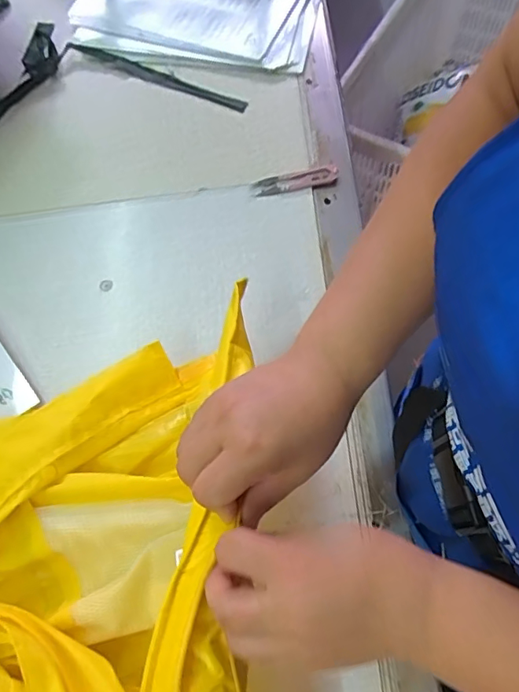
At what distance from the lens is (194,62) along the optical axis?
0.75m

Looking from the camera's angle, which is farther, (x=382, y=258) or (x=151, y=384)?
(x=151, y=384)

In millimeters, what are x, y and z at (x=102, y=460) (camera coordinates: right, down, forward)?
(-138, 105, 430)

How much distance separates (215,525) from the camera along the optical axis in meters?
0.31

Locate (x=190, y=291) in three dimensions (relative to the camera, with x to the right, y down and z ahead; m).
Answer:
(-0.077, -0.053, 0.580)

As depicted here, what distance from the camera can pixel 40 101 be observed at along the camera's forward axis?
737mm

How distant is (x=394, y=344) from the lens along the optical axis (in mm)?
321

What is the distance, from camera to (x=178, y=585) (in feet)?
0.96

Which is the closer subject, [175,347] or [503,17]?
[175,347]

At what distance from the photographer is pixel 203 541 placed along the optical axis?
11.98 inches

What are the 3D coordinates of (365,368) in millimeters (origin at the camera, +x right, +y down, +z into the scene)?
(65, 18, 313)

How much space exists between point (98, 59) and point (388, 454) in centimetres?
66.3

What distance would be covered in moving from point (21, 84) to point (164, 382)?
20.22 inches

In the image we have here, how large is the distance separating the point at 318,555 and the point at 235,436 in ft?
0.26

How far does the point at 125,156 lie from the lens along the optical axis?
69.8 cm

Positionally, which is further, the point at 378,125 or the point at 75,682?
the point at 378,125

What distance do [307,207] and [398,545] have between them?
17.95 inches

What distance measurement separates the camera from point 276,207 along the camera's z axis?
0.63 metres

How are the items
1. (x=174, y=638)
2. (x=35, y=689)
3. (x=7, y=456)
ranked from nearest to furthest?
1. (x=174, y=638)
2. (x=35, y=689)
3. (x=7, y=456)

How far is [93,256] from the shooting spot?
609 millimetres

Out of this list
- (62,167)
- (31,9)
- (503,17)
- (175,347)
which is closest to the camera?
(175,347)

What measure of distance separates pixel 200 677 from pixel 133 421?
240 millimetres

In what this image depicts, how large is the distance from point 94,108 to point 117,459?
51.1cm
